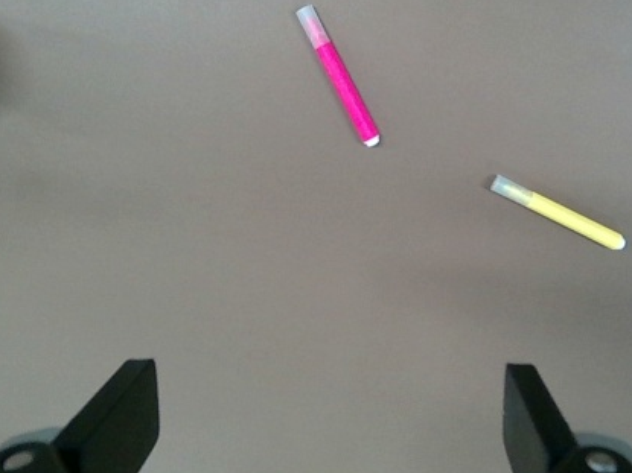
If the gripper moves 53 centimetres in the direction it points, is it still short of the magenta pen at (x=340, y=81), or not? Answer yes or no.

No.

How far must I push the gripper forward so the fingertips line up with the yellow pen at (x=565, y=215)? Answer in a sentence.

Moving straight along its axis, the tool tip reaches the level of the yellow pen at (x=565, y=215) after 36.2 centimetres.

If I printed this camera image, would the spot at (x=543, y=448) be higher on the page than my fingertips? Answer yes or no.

No.

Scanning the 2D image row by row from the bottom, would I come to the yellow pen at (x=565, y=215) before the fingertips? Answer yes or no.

No.

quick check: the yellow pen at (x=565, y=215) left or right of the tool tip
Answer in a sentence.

With the gripper as reference, the yellow pen at (x=565, y=215) sits to the right.

